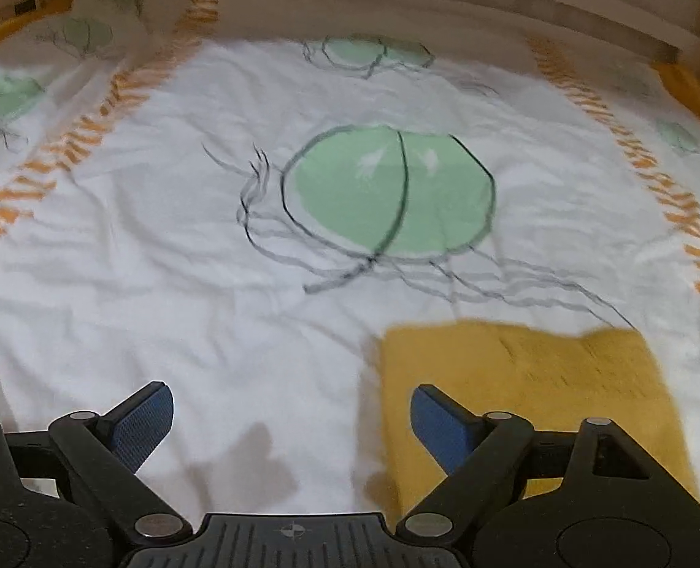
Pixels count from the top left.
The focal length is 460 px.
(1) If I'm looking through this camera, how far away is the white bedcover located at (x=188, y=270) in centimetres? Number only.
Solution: 33.3
